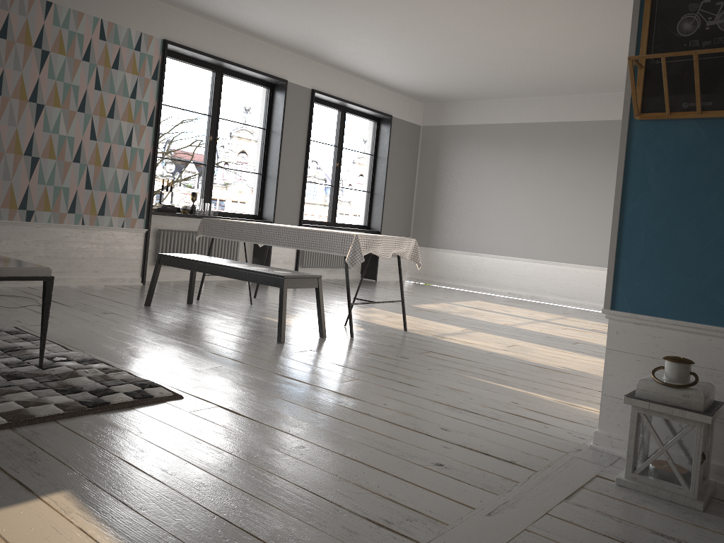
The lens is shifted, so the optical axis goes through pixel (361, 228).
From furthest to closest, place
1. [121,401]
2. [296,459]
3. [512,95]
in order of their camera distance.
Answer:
[512,95]
[121,401]
[296,459]

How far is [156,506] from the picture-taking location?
70.0 inches

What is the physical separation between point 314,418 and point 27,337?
197 centimetres

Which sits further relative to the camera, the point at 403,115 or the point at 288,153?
the point at 403,115

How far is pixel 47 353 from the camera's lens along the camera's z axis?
3271mm

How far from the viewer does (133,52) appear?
641 cm

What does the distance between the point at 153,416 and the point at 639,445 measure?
1875 mm

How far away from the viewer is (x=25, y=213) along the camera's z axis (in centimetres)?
571

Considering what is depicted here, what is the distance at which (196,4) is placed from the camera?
6.57 meters

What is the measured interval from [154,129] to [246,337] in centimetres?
327

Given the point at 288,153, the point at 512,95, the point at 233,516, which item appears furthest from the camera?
the point at 512,95

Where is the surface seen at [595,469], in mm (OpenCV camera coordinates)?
(898, 926, 2403)

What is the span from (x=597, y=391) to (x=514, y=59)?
188 inches

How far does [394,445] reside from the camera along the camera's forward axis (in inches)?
97.4

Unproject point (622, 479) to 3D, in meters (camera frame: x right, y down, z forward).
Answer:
(0.94, 0.91, 2.26)

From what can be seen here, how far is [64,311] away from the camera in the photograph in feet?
15.4

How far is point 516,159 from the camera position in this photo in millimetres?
9449

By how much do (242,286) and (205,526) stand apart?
18.9ft

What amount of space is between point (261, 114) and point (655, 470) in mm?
6960

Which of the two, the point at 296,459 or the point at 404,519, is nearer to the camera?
the point at 404,519

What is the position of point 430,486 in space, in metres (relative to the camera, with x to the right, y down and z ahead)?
(0.23, 0.86, 2.09)

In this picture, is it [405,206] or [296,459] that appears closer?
[296,459]

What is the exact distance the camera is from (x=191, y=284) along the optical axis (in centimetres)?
558
